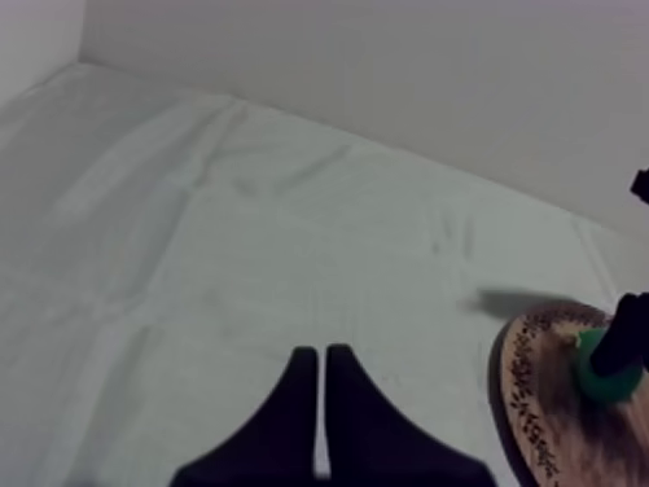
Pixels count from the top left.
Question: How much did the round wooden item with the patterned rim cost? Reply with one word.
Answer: Unknown

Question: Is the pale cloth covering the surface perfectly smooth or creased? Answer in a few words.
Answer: Creased in places

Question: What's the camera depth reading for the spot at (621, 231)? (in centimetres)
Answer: 74.0

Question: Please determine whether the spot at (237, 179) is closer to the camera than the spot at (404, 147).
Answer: yes

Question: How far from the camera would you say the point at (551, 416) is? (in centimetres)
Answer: 36.4

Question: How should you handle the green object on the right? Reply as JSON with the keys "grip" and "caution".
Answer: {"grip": "close gently around its sides", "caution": "avoid hitting the dark gripper-like part beside it"}

